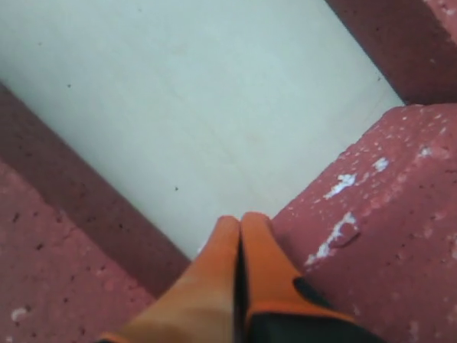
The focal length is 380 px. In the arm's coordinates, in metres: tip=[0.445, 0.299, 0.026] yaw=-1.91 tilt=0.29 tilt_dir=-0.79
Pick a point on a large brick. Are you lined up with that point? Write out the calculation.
Large brick: pixel (386, 232)
Spot straight below the gripper: (228, 208)
Offset right in the picture ≈ 0.046 m
Offset up in the picture ≈ 0.004 m
Picture right, in the arm's axes = (cos(yaw), sin(yaw)) = (cos(-1.91), sin(-1.91)) = (-0.333, -0.943)
Picture up, in the arm's axes = (-sin(yaw), cos(yaw)) = (0.943, -0.333)
Move = offset right × picture right + offset up × picture up = 0.046 × (-0.333, -0.943) + 0.004 × (0.943, -0.333) = (-0.012, -0.045) m
New position = tip + move = (0.445, 0.299) + (-0.012, -0.045) = (0.433, 0.254) m
Distance to move = √((-0.012)² + (-0.045)²) = 0.047 m
Lined up (within 0.02 m)? 0.047 ≥ 0.02, so no
